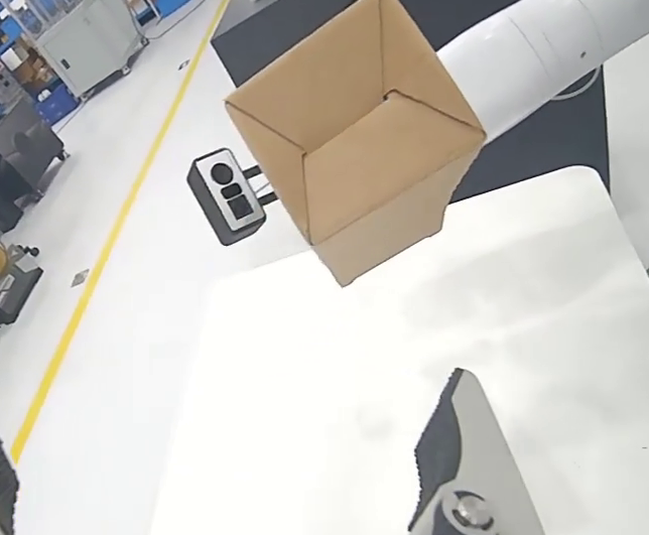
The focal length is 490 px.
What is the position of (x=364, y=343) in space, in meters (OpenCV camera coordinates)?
(0.053, 0.100, 0.663)

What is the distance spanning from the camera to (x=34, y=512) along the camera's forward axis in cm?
151.2

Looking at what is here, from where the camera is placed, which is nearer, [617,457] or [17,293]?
[617,457]

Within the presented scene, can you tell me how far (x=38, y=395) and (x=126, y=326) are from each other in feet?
1.839

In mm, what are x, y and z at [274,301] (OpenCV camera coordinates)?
(-78, 54, 791)

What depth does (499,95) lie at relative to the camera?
448mm

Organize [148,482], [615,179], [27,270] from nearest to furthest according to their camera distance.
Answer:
[148,482], [615,179], [27,270]

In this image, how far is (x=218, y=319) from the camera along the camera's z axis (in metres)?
0.818

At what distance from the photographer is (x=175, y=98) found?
411.5cm

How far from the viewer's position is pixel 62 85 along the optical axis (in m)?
5.628

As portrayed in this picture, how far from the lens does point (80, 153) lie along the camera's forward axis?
440.8cm

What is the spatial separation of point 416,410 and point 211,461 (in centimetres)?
27.3

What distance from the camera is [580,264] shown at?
24.74 inches

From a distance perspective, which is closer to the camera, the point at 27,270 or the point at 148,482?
the point at 148,482

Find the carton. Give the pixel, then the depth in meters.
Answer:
(364,141), 0.233 meters

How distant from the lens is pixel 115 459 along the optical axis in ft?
5.087

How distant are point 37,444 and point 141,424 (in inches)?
23.33

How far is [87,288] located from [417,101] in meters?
2.665
